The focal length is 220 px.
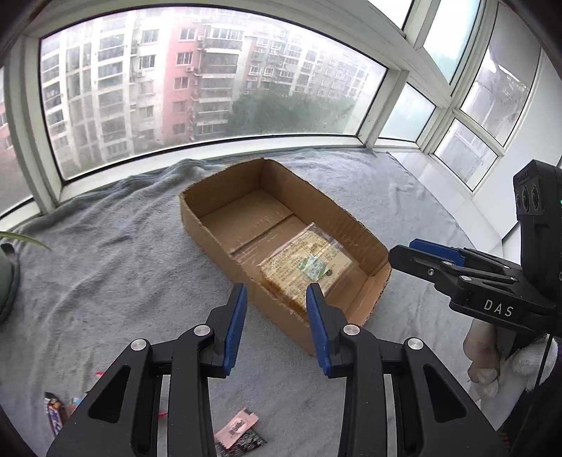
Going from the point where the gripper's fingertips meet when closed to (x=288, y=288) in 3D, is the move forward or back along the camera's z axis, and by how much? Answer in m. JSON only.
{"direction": "forward", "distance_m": 0.098}

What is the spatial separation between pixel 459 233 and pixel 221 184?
719mm

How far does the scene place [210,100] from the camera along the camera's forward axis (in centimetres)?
33.7

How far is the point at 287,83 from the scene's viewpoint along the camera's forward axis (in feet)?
1.28

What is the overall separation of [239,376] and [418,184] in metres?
0.77

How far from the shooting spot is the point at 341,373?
62 mm

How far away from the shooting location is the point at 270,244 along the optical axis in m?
0.31

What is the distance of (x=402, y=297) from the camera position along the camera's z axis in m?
0.31

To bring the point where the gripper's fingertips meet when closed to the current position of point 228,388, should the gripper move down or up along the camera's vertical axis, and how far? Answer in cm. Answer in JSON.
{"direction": "down", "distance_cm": 12.5}

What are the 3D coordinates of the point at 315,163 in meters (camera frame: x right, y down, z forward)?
(0.093, -0.170, 0.496)

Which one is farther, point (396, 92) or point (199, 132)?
point (396, 92)

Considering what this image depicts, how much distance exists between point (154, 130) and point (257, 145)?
23.0 centimetres

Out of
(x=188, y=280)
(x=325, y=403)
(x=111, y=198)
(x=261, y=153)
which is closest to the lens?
(x=325, y=403)

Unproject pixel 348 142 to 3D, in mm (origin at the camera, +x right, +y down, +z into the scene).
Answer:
(231, -298, 630)

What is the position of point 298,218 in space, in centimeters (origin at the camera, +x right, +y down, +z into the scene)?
(3.5, -2.6, 35.6)

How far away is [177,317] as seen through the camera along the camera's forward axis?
0.699ft

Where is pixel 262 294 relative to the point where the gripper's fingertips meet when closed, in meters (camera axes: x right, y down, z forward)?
(-0.013, 0.024, 0.074)

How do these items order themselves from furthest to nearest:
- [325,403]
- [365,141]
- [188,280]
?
1. [365,141]
2. [188,280]
3. [325,403]

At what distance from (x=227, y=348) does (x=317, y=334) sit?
0.117ft

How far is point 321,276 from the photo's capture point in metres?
0.25

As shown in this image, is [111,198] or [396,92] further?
[396,92]

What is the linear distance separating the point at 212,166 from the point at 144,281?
250 millimetres

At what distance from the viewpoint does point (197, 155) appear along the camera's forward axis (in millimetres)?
382

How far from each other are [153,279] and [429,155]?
1462mm

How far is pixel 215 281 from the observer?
0.833 ft

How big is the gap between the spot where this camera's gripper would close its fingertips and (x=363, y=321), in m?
0.12

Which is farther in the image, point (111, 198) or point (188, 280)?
point (111, 198)
